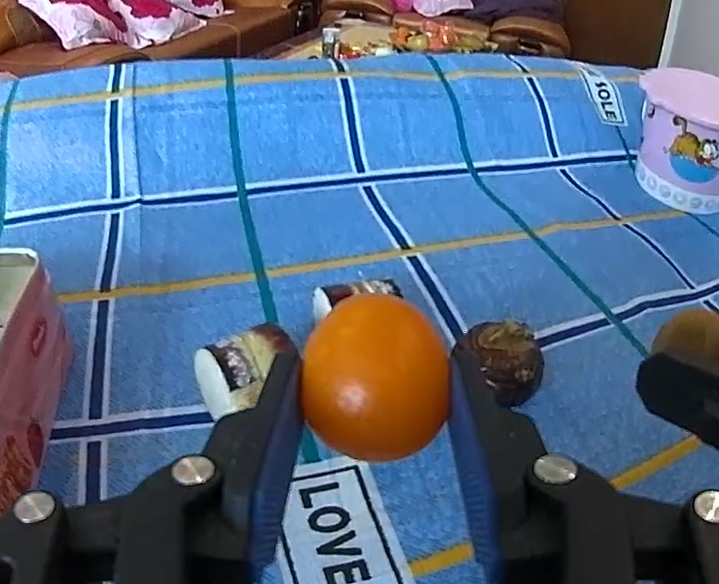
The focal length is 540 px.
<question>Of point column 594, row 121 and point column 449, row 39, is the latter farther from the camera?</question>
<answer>yes</answer>
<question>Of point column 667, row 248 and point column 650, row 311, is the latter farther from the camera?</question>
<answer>no</answer>
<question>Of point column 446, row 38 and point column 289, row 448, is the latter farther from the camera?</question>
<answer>no</answer>
